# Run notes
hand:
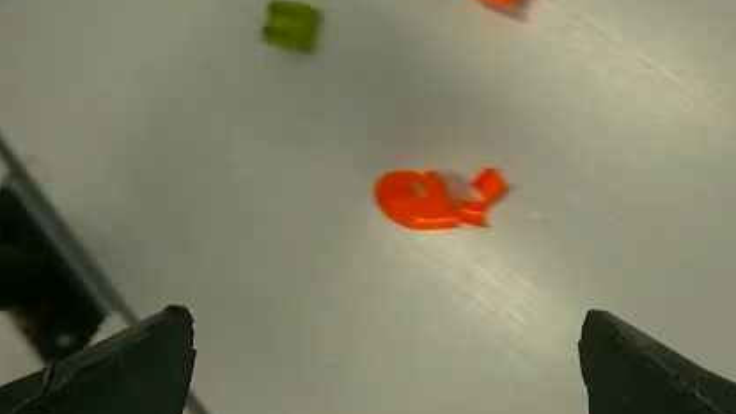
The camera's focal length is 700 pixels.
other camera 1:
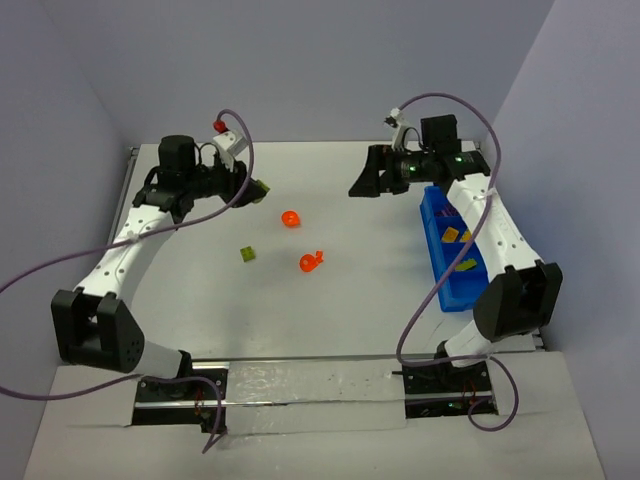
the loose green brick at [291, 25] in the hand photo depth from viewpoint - 0.483 m
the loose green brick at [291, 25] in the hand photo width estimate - 0.037 m
